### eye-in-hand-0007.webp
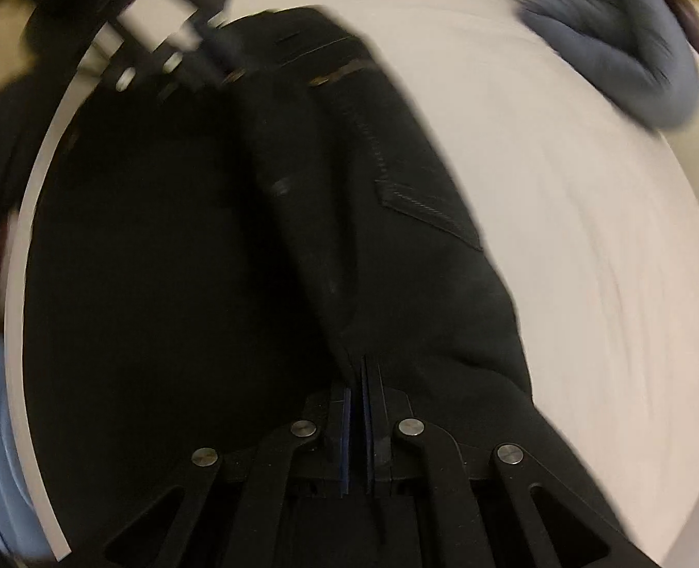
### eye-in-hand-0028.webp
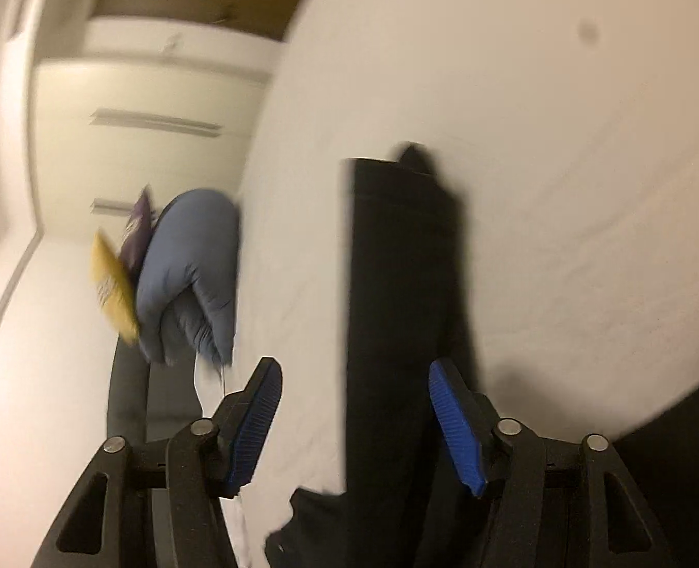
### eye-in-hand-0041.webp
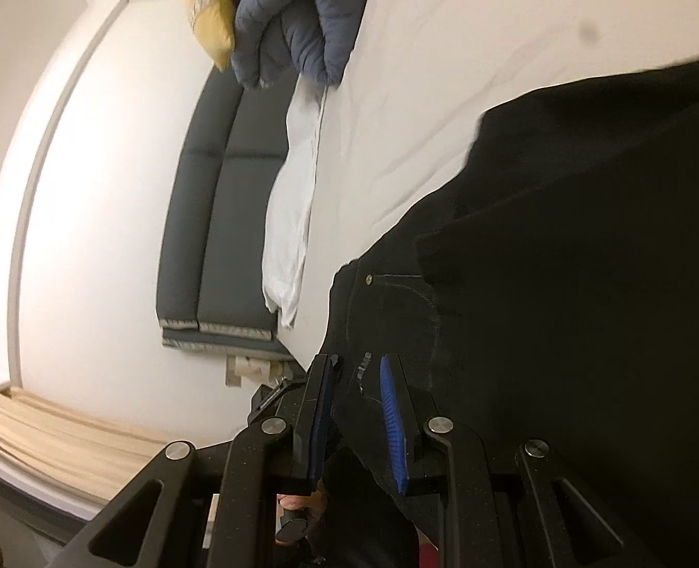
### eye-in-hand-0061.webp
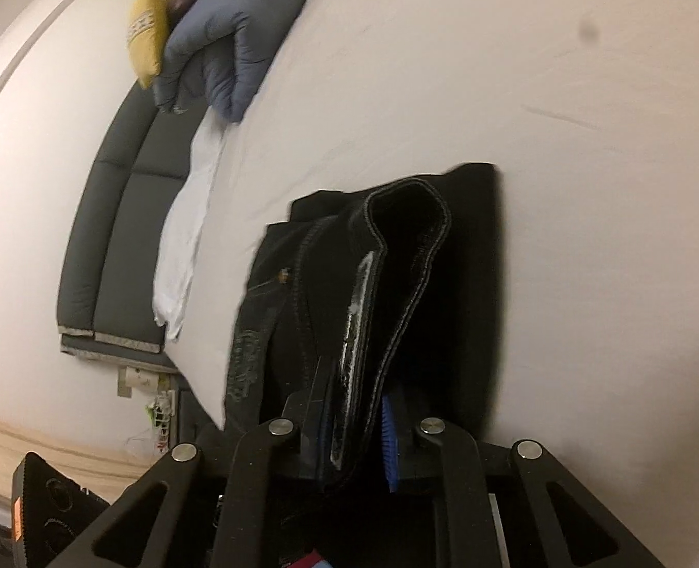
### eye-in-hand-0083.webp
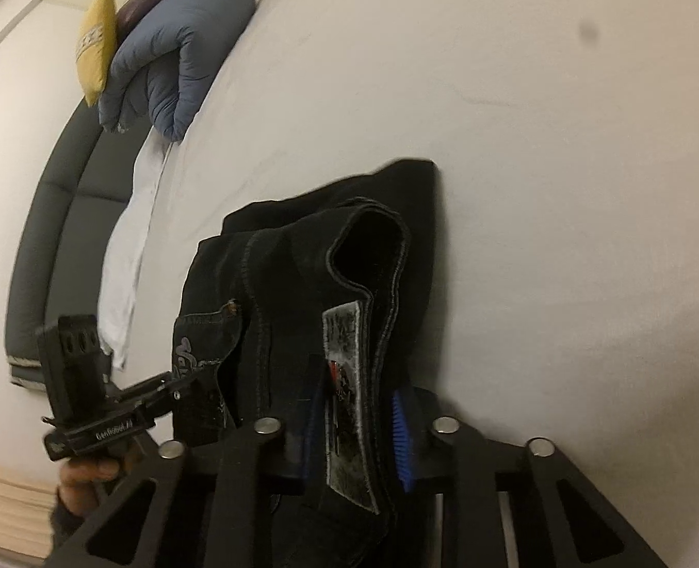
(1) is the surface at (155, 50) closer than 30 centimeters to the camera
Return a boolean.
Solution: False
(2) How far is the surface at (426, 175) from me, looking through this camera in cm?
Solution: 14.4 centimeters.
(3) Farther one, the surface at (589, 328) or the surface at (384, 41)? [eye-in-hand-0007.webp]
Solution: The surface at (384, 41).
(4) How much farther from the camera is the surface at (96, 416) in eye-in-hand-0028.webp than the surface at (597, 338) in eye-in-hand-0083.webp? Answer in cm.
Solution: 141.1 centimeters.
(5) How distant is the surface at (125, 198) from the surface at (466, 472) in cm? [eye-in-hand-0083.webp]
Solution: 201.3 centimeters.
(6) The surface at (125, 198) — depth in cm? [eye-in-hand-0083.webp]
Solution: 148.0 centimeters.
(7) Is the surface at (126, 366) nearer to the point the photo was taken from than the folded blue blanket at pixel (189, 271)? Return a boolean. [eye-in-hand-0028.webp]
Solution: False
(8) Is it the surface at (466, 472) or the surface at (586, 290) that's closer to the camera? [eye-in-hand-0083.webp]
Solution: The surface at (466, 472).
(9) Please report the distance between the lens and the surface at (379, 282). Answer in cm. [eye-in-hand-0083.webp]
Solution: 11.9 centimeters.
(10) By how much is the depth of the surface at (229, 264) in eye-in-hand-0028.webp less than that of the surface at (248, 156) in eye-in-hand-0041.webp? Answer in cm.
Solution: 59.5 centimeters.
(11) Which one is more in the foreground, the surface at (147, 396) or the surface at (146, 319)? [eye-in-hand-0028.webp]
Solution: The surface at (146, 319).
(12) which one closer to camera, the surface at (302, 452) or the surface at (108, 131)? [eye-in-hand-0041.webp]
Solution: The surface at (302, 452).
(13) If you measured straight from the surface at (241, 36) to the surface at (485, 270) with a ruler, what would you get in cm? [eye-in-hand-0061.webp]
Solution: 102.1 centimeters.
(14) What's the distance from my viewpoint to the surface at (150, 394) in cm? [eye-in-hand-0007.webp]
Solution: 13.8 centimeters.
